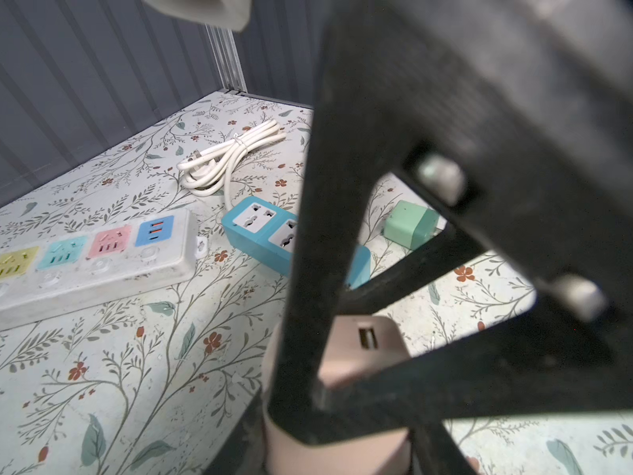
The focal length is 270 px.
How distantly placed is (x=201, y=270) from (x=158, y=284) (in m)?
0.038

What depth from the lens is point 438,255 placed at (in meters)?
0.094

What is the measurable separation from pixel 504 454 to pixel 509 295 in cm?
11.9

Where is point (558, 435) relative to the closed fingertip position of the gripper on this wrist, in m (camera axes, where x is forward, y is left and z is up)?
(0.069, -0.152, -0.071)

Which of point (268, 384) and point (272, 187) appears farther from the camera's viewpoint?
point (272, 187)

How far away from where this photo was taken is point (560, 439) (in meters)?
0.161

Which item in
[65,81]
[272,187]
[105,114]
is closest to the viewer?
[272,187]

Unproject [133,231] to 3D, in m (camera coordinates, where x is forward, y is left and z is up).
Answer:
(0.289, 0.186, 0.006)

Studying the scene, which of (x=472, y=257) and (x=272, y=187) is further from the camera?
(x=272, y=187)

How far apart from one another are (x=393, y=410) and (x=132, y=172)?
48.6 cm

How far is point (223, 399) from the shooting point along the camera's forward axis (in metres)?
0.204

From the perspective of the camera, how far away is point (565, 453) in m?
0.157

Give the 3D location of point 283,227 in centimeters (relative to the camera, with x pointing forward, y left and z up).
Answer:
(27.2, 3.2, 1.0)

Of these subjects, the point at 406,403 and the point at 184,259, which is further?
the point at 184,259

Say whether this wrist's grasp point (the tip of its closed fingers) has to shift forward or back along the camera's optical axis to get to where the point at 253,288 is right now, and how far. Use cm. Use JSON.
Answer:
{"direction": "forward", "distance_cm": 17.1}

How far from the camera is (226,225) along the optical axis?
11.10 inches

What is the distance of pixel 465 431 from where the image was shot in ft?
0.563

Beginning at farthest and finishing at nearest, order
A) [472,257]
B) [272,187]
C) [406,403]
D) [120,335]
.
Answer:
1. [272,187]
2. [120,335]
3. [472,257]
4. [406,403]

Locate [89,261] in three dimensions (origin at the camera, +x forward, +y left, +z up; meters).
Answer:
(0.269, 0.212, -0.021)

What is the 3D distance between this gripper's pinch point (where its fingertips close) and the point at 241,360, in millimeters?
150

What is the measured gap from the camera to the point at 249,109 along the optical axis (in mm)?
540

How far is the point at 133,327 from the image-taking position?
0.252m

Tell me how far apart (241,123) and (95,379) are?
1.345ft

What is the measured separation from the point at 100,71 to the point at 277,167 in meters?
0.350

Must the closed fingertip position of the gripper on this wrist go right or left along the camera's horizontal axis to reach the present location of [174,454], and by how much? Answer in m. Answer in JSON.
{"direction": "left", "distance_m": 0.101}

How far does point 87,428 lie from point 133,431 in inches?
1.36

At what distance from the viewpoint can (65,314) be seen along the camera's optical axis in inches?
10.62
